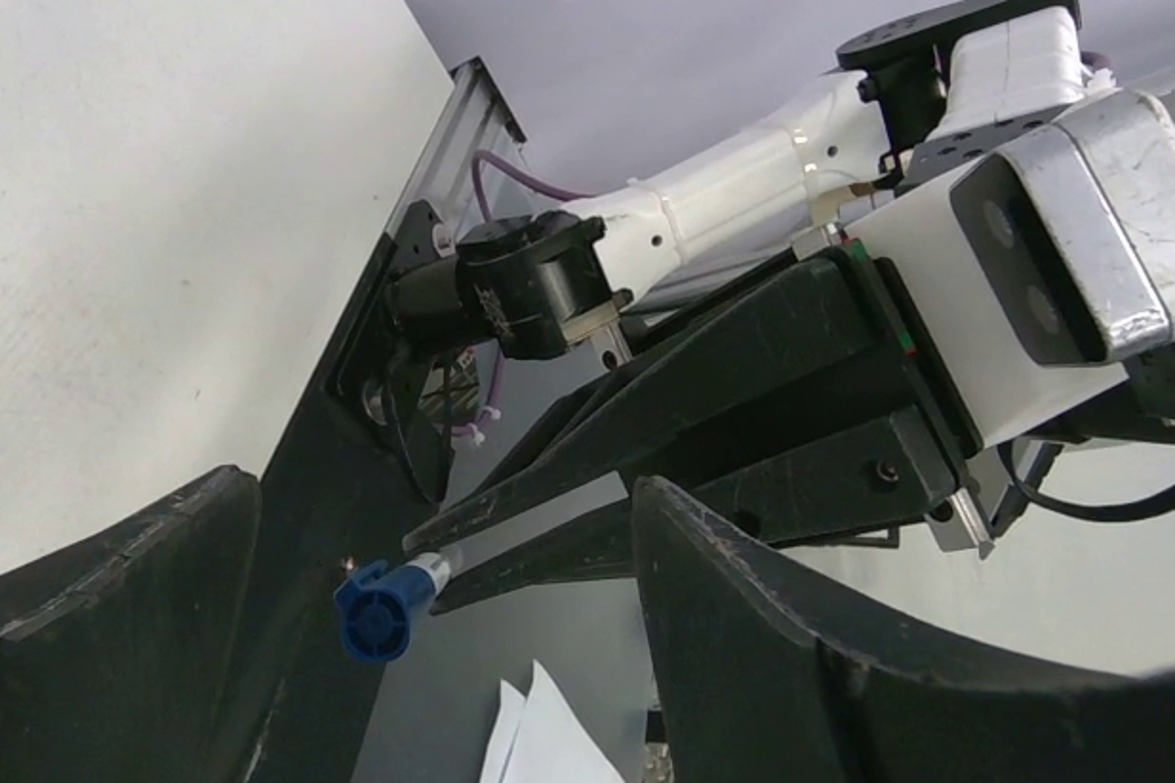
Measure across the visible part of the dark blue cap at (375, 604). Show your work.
True size: about 1.4 cm
Opposite edges: (339, 586), (410, 623)
Size in pixels = sqrt((410 - 339)^2 + (623 - 586)^2) = 80 px
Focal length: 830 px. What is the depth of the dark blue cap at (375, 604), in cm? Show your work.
Depth = focal length * true size / size in pixels = 830 * 1.4 / 80 = 14.5 cm
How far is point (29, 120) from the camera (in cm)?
36.4
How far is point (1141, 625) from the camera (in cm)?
94.8
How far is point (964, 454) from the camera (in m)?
0.183
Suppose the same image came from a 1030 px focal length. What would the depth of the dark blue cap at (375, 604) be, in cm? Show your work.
Depth = focal length * true size / size in pixels = 1030 * 1.4 / 80 = 18.0 cm
